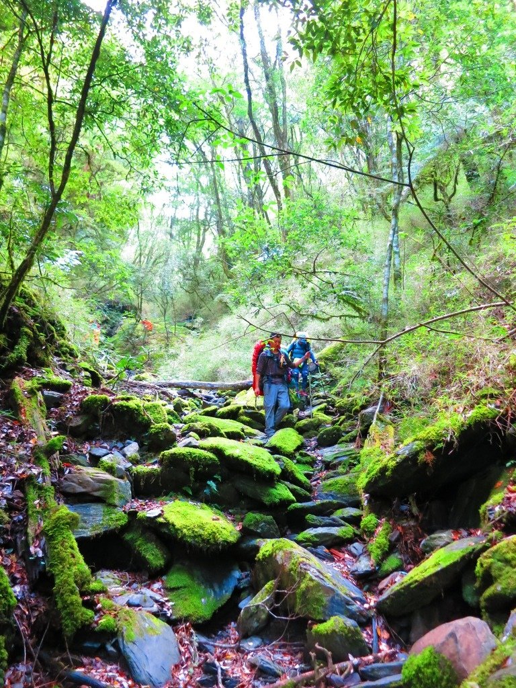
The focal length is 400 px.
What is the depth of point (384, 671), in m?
3.477
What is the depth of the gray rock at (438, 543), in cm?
453.1
